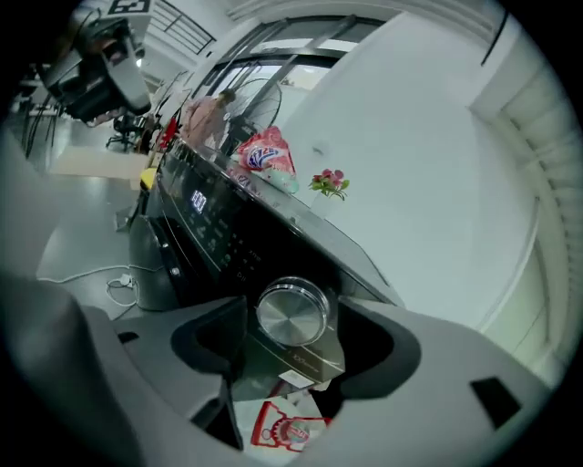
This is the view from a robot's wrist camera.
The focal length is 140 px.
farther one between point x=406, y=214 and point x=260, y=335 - point x=406, y=214
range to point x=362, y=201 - 79.8 cm
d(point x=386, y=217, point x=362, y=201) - 18.5 cm
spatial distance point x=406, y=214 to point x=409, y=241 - 16.5 cm
